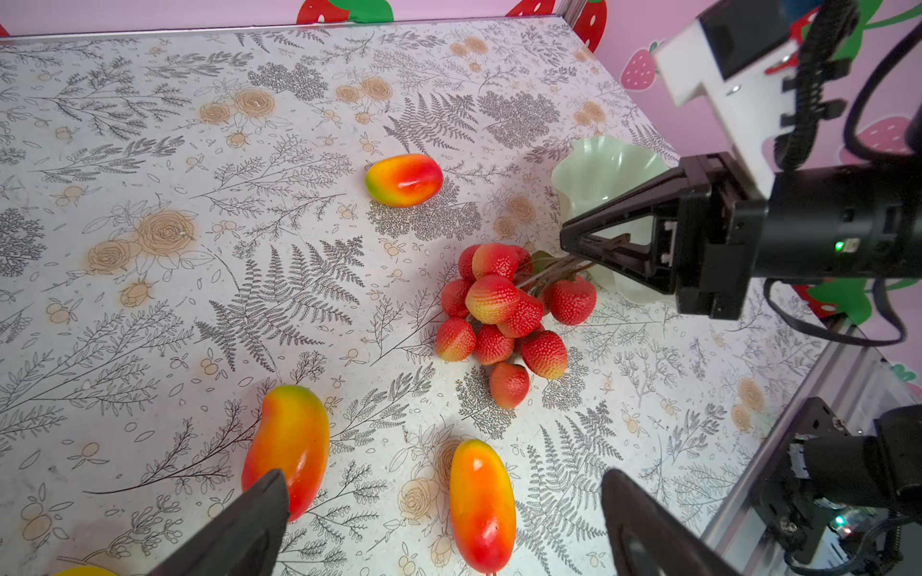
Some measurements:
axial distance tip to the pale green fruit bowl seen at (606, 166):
36.3 centimeters
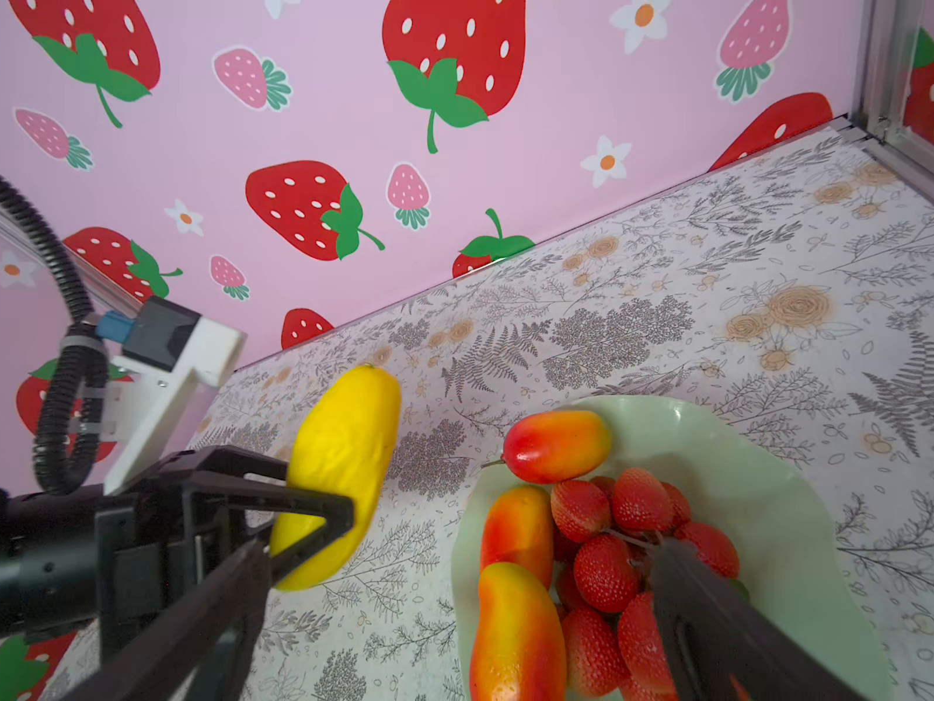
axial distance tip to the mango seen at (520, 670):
4.4 centimeters
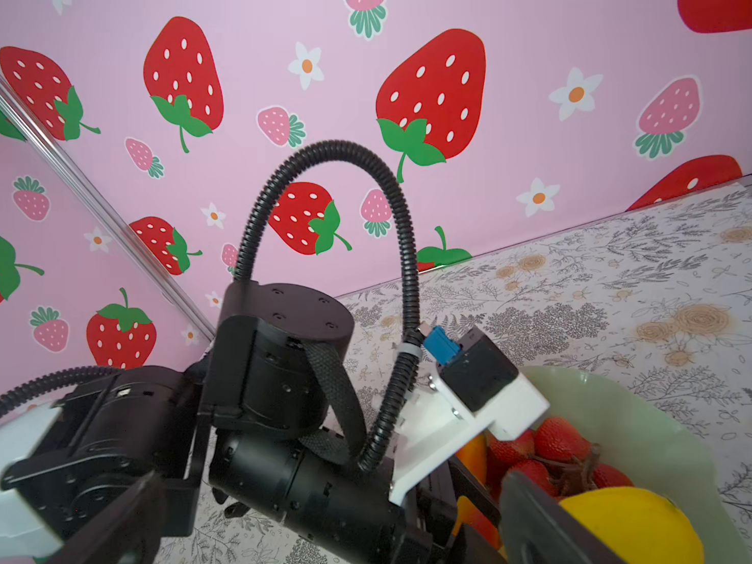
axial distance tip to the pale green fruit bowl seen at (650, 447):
12.7 centimeters
